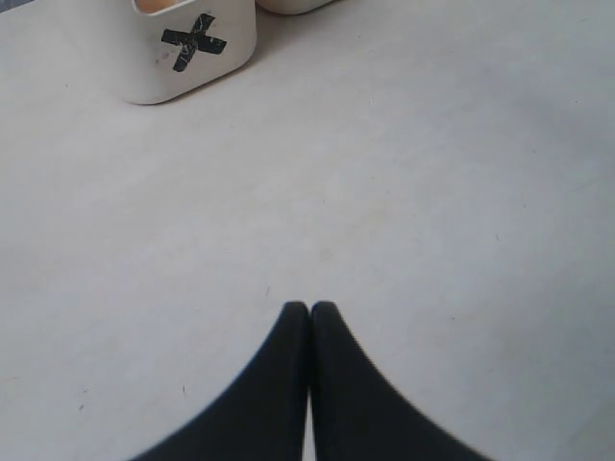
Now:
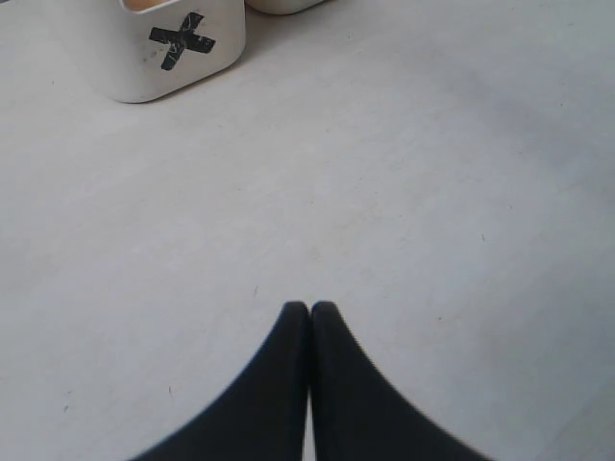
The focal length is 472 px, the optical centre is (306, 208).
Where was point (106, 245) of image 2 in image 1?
[119, 245]
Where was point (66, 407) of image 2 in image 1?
[80, 406]
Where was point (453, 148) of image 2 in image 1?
[465, 148]
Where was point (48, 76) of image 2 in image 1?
[62, 78]
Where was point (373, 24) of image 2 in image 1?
[384, 23]
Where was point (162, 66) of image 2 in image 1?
[174, 68]
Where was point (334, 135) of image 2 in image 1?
[345, 136]
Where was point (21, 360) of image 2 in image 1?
[36, 359]
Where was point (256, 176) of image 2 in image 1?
[266, 176]
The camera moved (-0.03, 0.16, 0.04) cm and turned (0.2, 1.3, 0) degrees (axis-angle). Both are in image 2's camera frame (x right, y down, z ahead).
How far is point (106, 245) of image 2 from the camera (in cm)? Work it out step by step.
Same point in image 1: (119, 245)
Lens distortion: small
With the camera's turn undone = (119, 245) rotated by (-0.2, -1.3, 0) degrees = (106, 247)
Shift in y = 247 − 245 = 2 px, too small to triangulate
Depth ≈ 35.9 cm
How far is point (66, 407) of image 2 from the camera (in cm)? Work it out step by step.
Same point in image 1: (80, 406)
Lens distortion: small
With the camera's turn undone = (80, 406) rotated by (-0.2, -1.3, 0) degrees = (66, 410)
Shift in y = 410 − 407 = 3 px, too small to triangulate
Depth ≈ 29.3 cm
